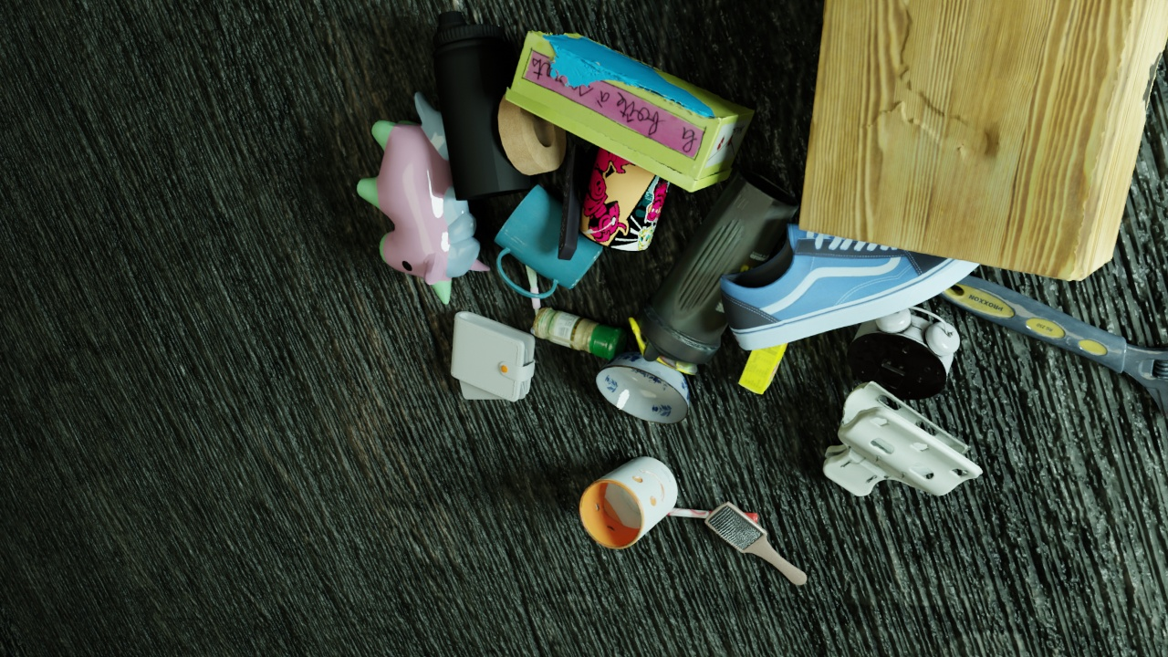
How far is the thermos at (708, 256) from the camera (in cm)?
87.5
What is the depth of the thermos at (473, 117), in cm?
92.7
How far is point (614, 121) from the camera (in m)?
0.80
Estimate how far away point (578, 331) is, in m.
0.98
